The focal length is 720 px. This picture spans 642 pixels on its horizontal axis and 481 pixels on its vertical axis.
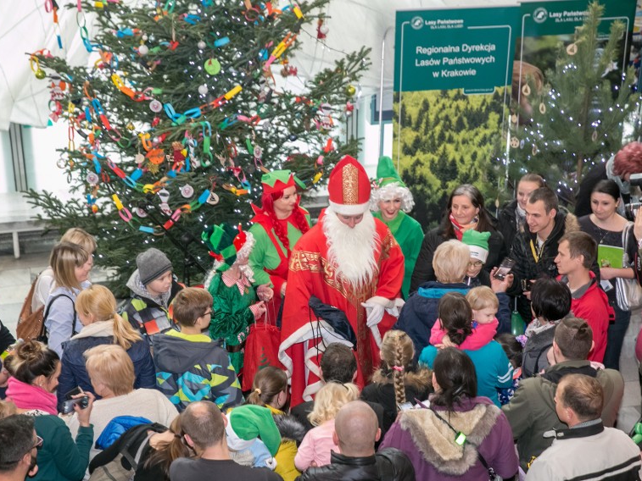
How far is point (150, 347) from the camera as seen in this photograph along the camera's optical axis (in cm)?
446

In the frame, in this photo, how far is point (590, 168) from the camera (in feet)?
22.9

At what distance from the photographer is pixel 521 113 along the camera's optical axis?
25.2 ft

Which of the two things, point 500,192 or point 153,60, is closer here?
point 153,60

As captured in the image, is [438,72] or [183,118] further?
[438,72]

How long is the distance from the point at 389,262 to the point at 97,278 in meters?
5.28

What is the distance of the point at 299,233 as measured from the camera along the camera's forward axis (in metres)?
5.59

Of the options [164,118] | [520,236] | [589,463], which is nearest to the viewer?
[589,463]

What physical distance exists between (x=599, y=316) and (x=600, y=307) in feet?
0.19

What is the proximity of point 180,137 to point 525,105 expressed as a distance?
4434mm

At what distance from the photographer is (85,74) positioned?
6296 millimetres

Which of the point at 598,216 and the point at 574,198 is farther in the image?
the point at 574,198

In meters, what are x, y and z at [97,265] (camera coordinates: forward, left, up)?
(6.57, 2.03, -0.23)

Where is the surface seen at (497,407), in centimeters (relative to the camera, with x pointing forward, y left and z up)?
(313, -77, -73)

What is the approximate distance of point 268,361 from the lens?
5104mm

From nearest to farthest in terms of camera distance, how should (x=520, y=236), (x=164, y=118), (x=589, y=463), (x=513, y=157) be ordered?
(x=589, y=463) < (x=520, y=236) < (x=164, y=118) < (x=513, y=157)

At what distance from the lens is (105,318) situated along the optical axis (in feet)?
13.1

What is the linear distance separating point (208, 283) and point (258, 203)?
1.23 metres

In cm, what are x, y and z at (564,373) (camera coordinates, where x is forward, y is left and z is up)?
(342, -115, -63)

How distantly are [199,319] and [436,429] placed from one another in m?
1.44

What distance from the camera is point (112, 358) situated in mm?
3417

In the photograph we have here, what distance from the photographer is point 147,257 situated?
444cm

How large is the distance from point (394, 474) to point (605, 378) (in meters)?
1.31
